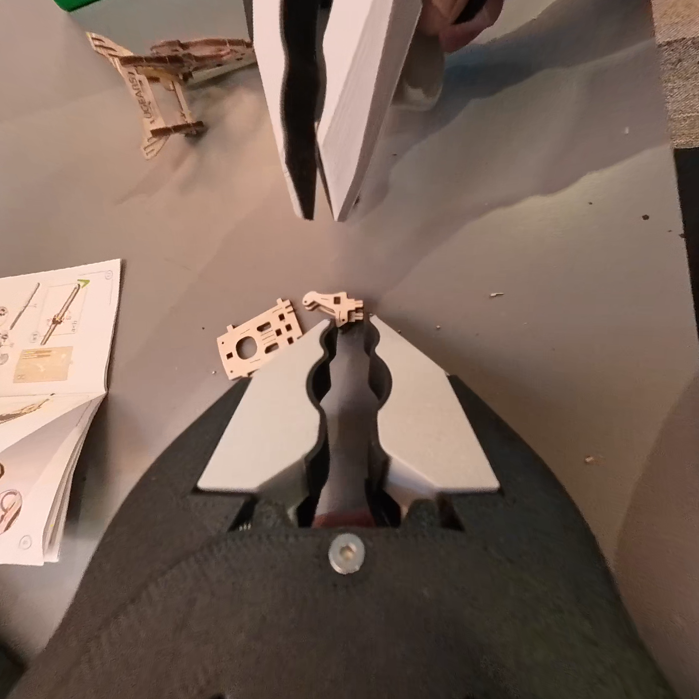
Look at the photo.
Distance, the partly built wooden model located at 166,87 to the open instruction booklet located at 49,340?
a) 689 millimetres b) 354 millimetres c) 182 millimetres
c)
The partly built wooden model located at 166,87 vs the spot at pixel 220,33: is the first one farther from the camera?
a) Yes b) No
b)
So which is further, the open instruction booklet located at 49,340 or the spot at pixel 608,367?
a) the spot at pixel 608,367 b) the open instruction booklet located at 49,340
b)
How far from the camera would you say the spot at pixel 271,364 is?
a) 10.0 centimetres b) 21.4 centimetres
a)
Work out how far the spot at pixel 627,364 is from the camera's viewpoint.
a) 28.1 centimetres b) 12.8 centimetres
b)
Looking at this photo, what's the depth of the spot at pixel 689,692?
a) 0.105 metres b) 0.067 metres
a)
